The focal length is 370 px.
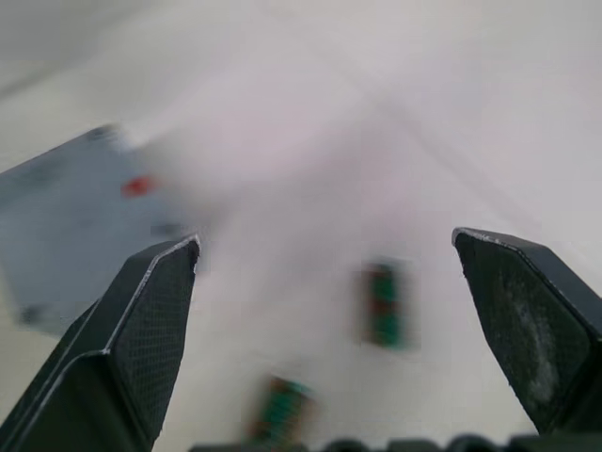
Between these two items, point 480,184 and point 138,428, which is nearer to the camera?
point 138,428

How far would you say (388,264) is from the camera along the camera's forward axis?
20.4 cm

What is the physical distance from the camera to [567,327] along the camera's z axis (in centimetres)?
6.0

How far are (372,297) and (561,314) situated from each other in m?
0.14

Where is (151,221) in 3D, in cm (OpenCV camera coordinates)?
(-6.4, -0.2, 15.8)

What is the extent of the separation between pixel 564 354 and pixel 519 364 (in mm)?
13

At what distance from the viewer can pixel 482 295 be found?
0.09 meters

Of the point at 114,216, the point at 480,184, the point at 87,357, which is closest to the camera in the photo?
the point at 87,357

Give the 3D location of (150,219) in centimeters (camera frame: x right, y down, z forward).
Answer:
(-6.4, -0.2, 15.8)

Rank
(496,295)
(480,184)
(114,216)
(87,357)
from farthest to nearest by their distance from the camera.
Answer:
(480,184) > (114,216) > (496,295) > (87,357)

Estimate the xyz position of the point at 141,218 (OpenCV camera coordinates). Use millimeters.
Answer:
(-68, -3, 158)

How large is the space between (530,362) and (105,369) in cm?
7.5

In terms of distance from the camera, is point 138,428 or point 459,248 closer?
point 138,428

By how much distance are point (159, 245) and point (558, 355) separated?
8.7cm

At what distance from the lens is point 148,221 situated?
15.8 centimetres

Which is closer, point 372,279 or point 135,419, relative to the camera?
point 135,419

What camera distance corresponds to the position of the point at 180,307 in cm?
8.6

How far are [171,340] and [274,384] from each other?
106mm

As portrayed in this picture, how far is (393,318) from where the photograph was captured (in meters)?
0.19

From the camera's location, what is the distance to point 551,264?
6.9 cm

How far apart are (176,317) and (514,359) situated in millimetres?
72

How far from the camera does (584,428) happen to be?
5.9 centimetres

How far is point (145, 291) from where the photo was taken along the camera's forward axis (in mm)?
67
